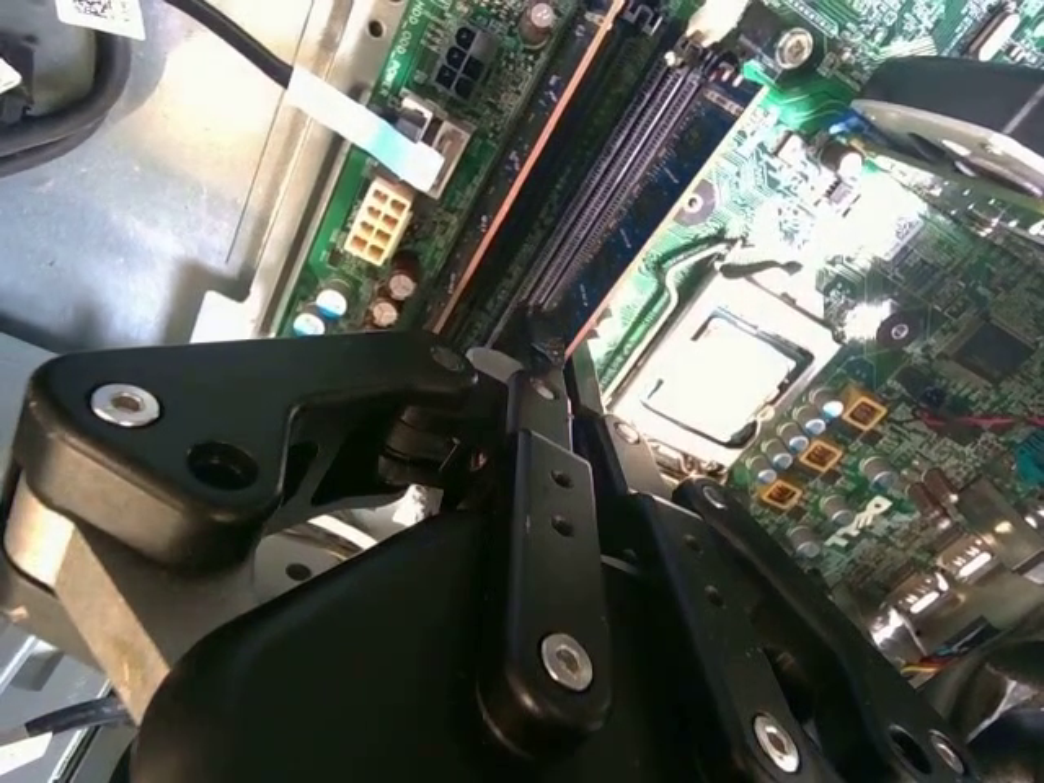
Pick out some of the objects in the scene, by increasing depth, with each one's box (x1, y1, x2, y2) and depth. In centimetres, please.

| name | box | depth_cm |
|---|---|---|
| cylindrical capacitor | [817, 140, 865, 179] | 15.3 |
| black cable | [0, 34, 132, 178] | 15.6 |
| cylindrical capacitor | [387, 251, 421, 302] | 16.0 |
| cylindrical capacitor | [369, 297, 400, 330] | 16.4 |
| cylindrical capacitor | [315, 279, 351, 320] | 16.7 |
| cylindrical capacitor | [292, 305, 326, 336] | 17.0 |
| black square chip | [949, 321, 1034, 383] | 18.8 |
| cylindrical capacitor | [809, 387, 845, 419] | 19.0 |
| cylindrical capacitor | [793, 405, 827, 436] | 19.3 |
| cylindrical capacitor | [776, 422, 809, 453] | 19.7 |
| cylindrical capacitor | [760, 439, 794, 470] | 20.0 |
| cylindrical capacitor | [745, 455, 778, 484] | 20.4 |
| cylindrical capacitor | [860, 457, 899, 489] | 20.9 |
| cylindrical capacitor | [923, 467, 959, 506] | 21.5 |
| cylindrical capacitor | [907, 483, 946, 524] | 21.8 |
| cylindrical capacitor | [819, 494, 855, 527] | 21.9 |
| cylindrical capacitor | [786, 525, 822, 560] | 22.6 |

